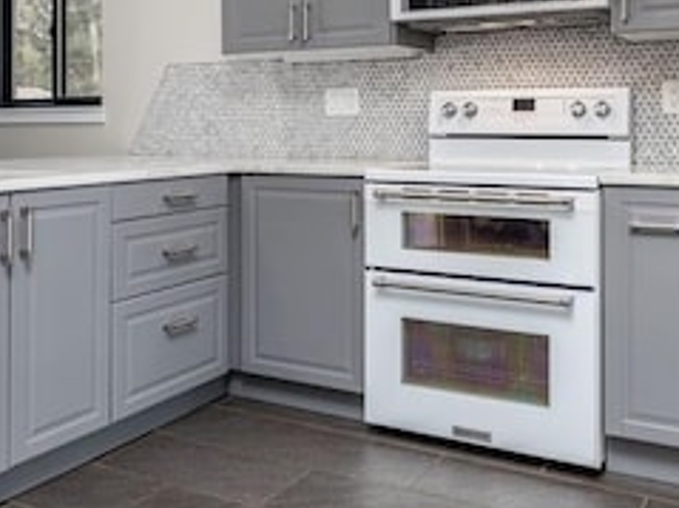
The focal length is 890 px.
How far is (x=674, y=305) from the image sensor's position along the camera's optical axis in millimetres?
2614

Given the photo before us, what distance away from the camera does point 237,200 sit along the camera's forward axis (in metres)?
3.40

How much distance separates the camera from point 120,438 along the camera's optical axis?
307 cm

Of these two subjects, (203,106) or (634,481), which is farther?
(203,106)

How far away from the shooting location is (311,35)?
3298 millimetres

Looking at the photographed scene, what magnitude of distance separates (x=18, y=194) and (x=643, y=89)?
2.06m

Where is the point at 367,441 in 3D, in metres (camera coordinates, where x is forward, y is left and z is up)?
(3.11, -0.09, -0.61)

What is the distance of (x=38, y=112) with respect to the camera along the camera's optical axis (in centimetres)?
449

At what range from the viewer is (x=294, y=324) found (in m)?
3.33

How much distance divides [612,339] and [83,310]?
159 centimetres

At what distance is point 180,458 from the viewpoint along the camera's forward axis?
2.96m

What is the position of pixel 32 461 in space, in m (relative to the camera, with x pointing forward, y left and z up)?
(2.69, 0.90, -0.59)

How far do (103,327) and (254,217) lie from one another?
2.56ft

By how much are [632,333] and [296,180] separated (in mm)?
1265

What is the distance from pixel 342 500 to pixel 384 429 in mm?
577

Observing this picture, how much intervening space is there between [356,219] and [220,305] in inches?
25.5

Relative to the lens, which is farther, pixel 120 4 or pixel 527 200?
pixel 120 4

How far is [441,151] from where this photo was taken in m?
3.37

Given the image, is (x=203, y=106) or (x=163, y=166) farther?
(x=203, y=106)

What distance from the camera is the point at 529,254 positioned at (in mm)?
2794

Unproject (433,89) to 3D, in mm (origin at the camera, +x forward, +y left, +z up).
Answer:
(3416, -364, 651)
